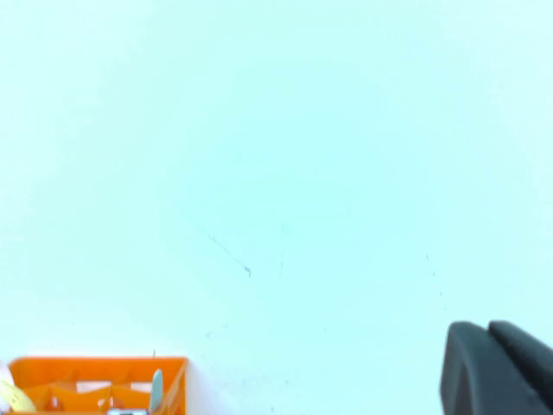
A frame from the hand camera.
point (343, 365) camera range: 25 in
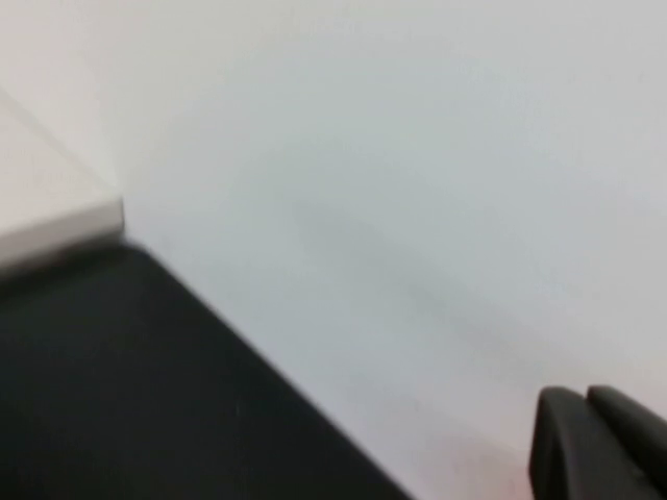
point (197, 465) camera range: 17 in
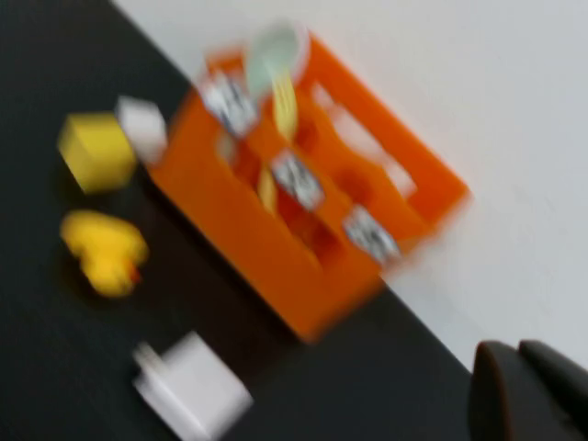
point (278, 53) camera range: 17 in
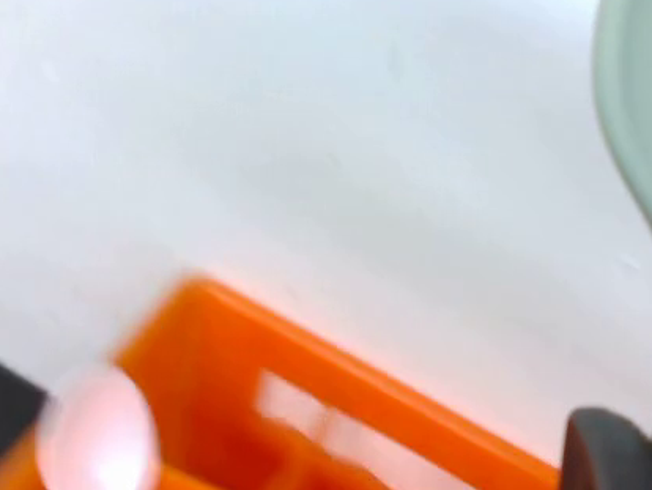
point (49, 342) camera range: 18 in
